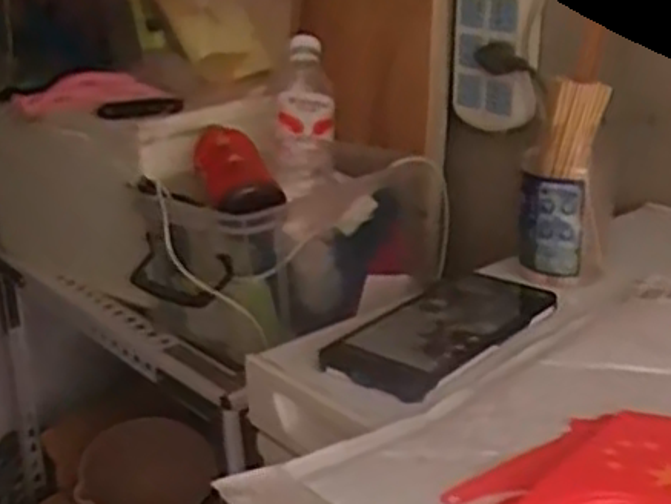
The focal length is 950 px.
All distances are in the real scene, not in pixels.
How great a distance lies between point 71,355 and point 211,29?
60.3 centimetres

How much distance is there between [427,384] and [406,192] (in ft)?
1.505

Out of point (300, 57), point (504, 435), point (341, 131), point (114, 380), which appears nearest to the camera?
point (504, 435)

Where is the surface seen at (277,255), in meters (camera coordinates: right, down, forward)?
(-0.052, 0.003, 0.843)

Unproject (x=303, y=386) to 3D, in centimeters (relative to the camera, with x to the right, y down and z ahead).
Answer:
(-1.9, 8.1, 57.3)

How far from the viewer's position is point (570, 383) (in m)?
0.541

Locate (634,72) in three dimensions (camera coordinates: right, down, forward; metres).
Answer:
(0.266, -0.159, 0.844)

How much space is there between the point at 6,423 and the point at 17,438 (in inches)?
1.95

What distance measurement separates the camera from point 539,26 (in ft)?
3.020

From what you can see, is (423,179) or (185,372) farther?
(423,179)

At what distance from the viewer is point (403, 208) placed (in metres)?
0.991

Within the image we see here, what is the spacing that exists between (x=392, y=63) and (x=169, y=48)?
0.240m

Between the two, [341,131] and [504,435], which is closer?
[504,435]

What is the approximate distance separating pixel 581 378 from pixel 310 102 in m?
0.468

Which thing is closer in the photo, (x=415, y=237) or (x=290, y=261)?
(x=290, y=261)

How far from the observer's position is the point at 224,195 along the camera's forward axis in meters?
0.837

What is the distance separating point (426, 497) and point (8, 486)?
3.553 feet

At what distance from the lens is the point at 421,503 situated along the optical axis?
1.431 feet

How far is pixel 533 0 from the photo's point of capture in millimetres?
912

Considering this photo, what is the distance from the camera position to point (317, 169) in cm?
92.7

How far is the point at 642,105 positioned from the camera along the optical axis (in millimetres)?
847

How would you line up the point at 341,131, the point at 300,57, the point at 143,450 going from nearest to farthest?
the point at 300,57, the point at 341,131, the point at 143,450

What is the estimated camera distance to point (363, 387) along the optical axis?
1.845ft
